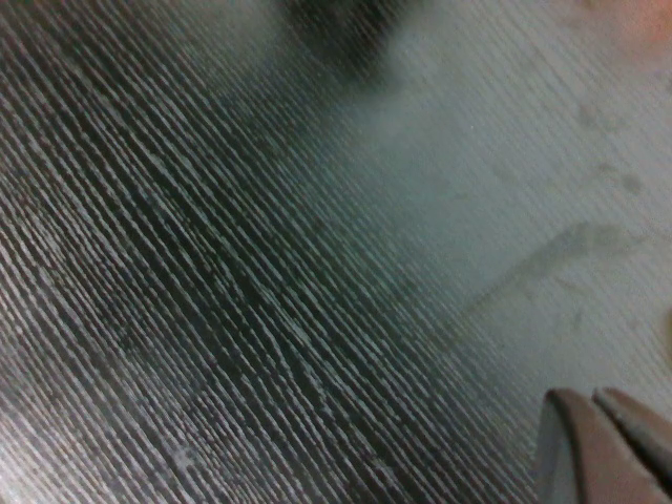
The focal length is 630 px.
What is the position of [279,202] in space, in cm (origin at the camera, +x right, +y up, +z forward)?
(-2.5, 3.0, 29.8)

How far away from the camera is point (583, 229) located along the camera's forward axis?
31.6 centimetres

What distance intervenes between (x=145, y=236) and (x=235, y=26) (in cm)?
11.2

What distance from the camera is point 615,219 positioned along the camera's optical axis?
0.320 meters

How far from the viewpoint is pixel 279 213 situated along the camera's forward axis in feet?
0.973

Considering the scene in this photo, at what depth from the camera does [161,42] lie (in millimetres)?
304

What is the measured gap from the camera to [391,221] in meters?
0.303

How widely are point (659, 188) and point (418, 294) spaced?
0.139 m

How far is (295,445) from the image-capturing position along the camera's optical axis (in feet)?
0.916

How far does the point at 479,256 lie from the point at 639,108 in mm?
121

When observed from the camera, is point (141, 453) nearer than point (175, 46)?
Yes

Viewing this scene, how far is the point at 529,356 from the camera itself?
0.301 m

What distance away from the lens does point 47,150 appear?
0.944 ft

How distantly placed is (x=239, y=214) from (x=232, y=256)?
0.066 feet

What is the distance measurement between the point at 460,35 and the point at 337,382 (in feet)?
0.609

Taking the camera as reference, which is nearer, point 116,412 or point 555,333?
point 116,412

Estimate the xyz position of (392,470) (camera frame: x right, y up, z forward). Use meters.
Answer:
(0.008, -0.027, 0.085)

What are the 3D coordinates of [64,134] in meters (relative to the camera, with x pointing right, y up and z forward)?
(-0.122, 0.059, 0.290)

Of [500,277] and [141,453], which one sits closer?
[141,453]

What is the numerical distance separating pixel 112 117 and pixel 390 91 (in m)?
0.132

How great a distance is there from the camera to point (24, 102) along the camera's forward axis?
0.290m
